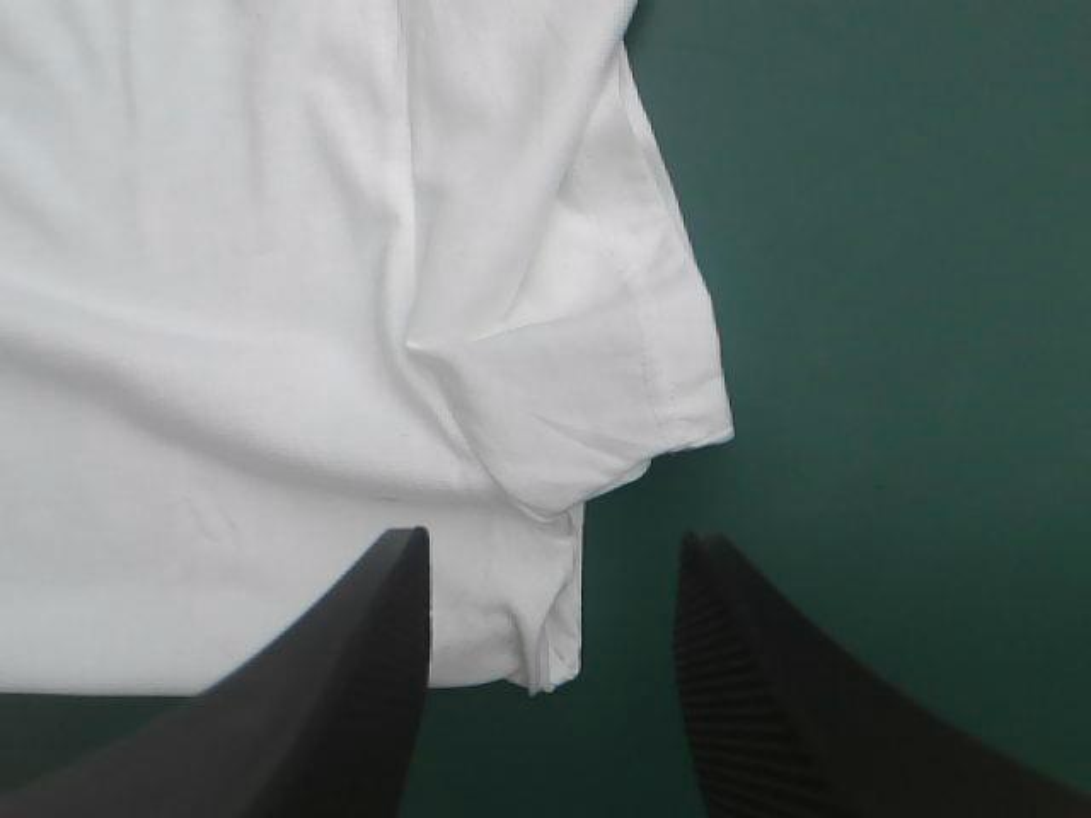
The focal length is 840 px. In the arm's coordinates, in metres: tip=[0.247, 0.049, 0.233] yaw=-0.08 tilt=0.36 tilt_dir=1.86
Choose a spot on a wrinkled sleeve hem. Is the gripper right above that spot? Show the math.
Wrinkled sleeve hem: pixel (588, 401)
Going straight down, the gripper lands at: (604, 470)
Gap right in the image ≈ -0.005 m
Gap up in the image ≈ 0.020 m
Image right, in the arm's axes = (cos(yaw), sin(yaw)) = (cos(-0.08), sin(-0.08)) = (0.997, -0.080)
Image up, in the arm's axes = (-sin(yaw), cos(yaw)) = (0.080, 0.997)
Move = gap right · image right + gap up · image up = -0.005 · (0.997, -0.080) + 0.020 · (0.080, 0.997) = (-0.003, 0.020) m
New position = tip + move = (0.247, 0.049) + (-0.003, 0.020) = (0.244, 0.069) m
Length of the move = √((-0.003)² + 0.020²) = 0.02022 m
Lined up (within 0.02 m)? 0.02022 ≥ 0.02, so no
